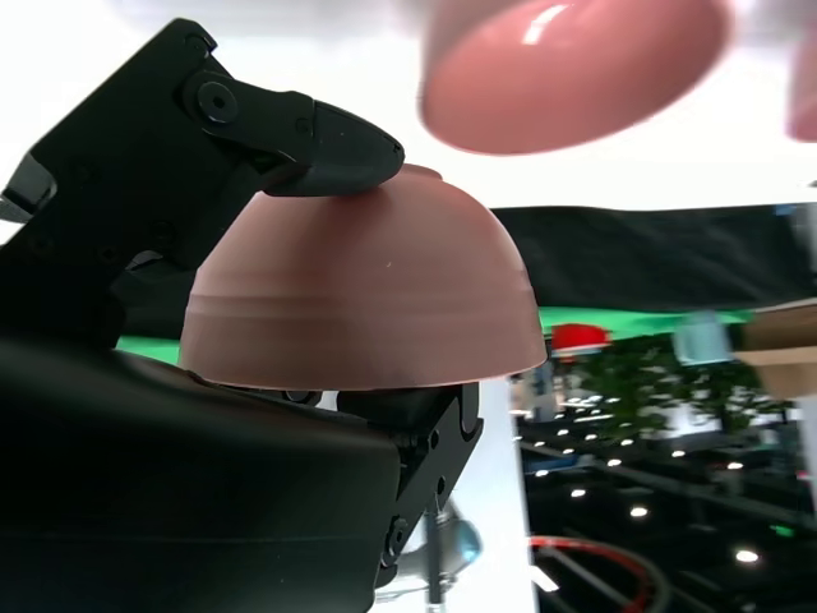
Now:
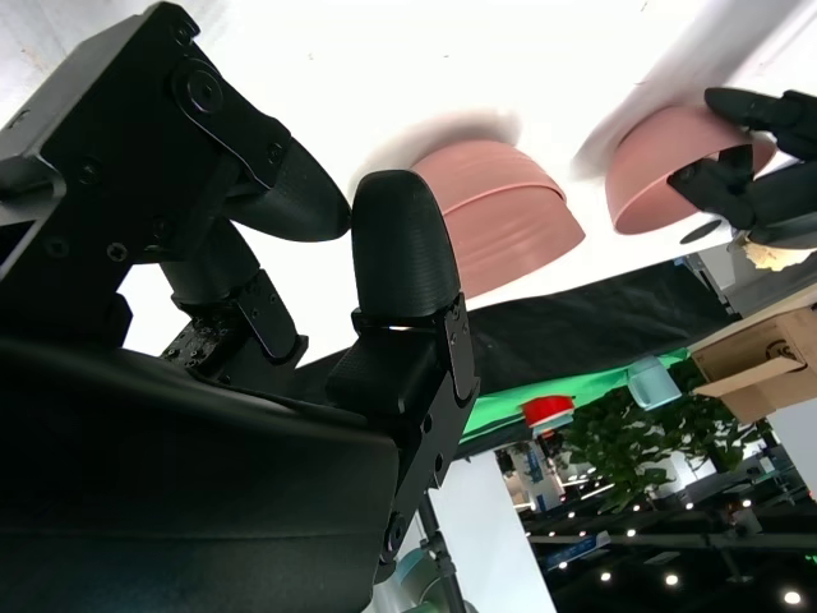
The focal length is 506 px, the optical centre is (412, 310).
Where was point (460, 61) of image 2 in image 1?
out of view
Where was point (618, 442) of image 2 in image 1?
[631, 381]
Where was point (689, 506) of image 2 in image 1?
[677, 454]
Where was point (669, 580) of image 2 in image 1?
[635, 511]
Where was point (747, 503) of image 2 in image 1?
[734, 466]
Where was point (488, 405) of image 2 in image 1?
hidden
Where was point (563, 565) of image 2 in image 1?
[541, 473]
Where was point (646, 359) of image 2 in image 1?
[704, 312]
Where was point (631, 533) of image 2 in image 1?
[613, 462]
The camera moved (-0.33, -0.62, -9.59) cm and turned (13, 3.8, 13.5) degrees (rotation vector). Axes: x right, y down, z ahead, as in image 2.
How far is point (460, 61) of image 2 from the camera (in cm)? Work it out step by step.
Match in image 1: out of view, so can't triangulate
Estimated depth ≈ 26.2 cm
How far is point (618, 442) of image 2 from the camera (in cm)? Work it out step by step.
Match in image 1: (631, 381)
Lens distortion: small
Corrected for the turn = (631, 381) rotated by (-13, -3.8, -13.5) degrees = (626, 447)
Shift in x = 626 − 618 = 8 px, too small to triangulate
Estimated depth ≈ 299.3 cm
